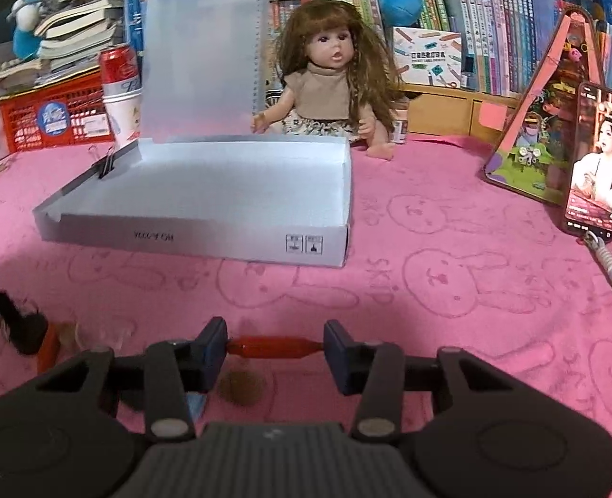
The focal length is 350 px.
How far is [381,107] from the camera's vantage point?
18.61 inches

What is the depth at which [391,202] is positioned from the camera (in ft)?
1.181

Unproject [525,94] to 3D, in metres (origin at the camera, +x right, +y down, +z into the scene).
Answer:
(0.260, -0.175, 0.325)

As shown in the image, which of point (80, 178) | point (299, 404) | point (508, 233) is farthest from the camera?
point (80, 178)

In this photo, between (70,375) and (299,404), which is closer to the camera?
(70,375)

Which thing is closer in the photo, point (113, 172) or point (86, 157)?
point (113, 172)

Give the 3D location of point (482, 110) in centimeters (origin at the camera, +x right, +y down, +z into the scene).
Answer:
(23.9, -18.1, 40.5)

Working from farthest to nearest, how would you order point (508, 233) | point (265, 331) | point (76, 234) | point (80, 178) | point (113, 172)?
point (113, 172), point (80, 178), point (508, 233), point (76, 234), point (265, 331)

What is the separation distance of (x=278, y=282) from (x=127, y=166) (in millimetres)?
320

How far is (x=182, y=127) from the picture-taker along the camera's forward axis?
0.531m

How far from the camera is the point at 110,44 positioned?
1.603ft

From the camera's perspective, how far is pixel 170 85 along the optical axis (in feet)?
1.689

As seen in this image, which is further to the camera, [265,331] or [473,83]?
[473,83]

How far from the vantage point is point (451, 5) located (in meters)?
0.478

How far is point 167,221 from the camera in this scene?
25.7cm

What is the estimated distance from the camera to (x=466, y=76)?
49.8cm

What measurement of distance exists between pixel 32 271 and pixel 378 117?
0.472 m

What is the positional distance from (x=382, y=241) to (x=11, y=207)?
1.566ft

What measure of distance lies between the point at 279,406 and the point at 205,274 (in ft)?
0.403

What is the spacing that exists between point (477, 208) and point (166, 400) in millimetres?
370

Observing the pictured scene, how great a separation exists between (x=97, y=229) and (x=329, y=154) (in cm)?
29.1

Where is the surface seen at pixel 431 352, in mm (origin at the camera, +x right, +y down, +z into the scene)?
(77, 62, 199)

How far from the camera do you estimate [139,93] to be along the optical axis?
0.514 m
